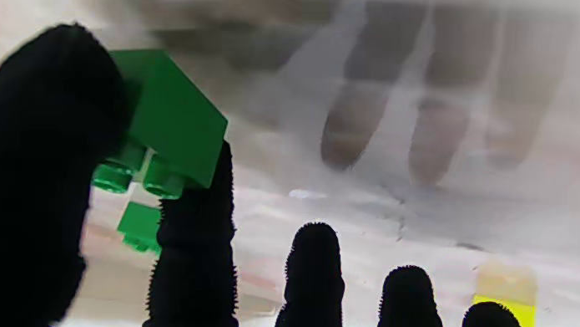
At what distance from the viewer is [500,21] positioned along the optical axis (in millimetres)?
83

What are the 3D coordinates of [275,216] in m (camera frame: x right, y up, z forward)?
(-0.007, -0.026, 0.224)

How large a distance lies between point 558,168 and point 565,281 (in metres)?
0.108

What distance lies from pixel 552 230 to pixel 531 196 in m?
0.028

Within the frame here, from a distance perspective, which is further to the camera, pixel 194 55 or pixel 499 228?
pixel 499 228

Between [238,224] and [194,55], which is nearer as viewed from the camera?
[194,55]

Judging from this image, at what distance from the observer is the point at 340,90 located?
0.115 metres

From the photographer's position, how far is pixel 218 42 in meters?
0.109

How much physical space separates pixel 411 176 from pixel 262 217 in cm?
10.4

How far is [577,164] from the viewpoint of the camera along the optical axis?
11.8cm

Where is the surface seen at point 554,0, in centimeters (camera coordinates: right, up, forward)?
(4.4, 2.7, 7.6)

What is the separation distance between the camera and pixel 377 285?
30.7 centimetres

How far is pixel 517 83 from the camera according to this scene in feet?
0.316

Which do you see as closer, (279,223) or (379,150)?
(379,150)

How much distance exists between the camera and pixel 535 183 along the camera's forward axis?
0.131m

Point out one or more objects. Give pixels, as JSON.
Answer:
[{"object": "green brick", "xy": [169, 119]}]

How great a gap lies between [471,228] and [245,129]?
0.312ft

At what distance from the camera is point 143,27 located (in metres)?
0.111
